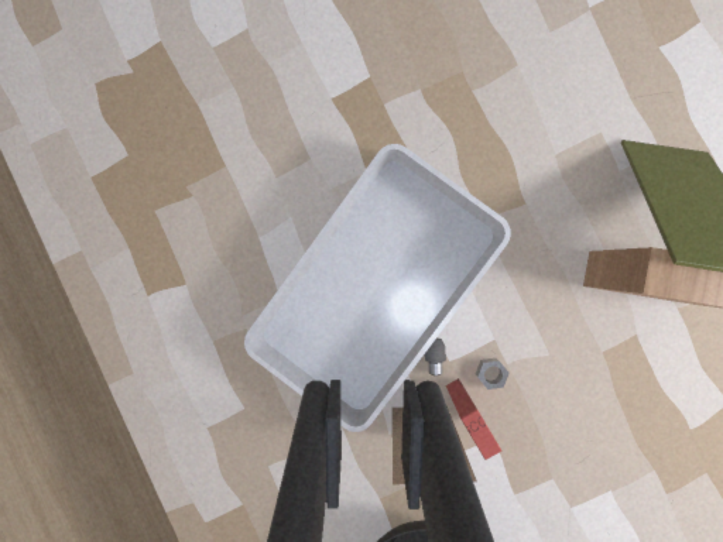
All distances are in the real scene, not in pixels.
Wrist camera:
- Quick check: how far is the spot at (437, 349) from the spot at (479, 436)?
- 9.3cm
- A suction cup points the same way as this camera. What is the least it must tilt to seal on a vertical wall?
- 86°
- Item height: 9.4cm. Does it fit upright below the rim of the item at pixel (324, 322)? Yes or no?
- No
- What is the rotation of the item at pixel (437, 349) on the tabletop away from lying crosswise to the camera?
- 88°
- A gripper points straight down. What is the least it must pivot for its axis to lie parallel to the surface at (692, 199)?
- 46°
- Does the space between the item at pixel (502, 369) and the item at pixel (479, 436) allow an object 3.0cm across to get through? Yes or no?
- No
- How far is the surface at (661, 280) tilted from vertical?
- 90°
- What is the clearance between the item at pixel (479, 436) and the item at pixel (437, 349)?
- 1.4cm
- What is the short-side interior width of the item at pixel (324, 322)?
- 12.7cm
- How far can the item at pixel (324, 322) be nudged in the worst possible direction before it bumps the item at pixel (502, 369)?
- 5.6cm
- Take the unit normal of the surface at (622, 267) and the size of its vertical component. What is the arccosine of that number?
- 90°
